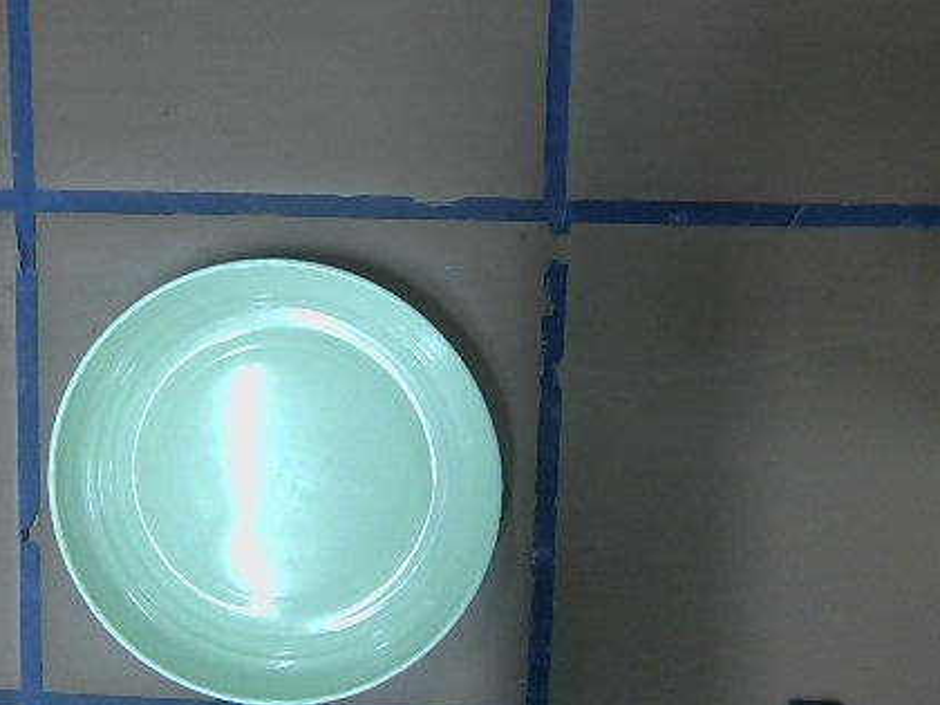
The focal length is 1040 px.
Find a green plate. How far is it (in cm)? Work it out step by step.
Pixel: (278, 475)
Opposite edges: (48, 482), (502, 482)
Span in the image = 502 - 48 = 454 px
Physical span ≈ 20.6 cm
Distance = focal length · physical span / span in the image = 1040 · 20.6 / 454 = 47.2 cm
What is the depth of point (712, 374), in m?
0.467
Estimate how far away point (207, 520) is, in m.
0.483
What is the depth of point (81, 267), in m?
0.475
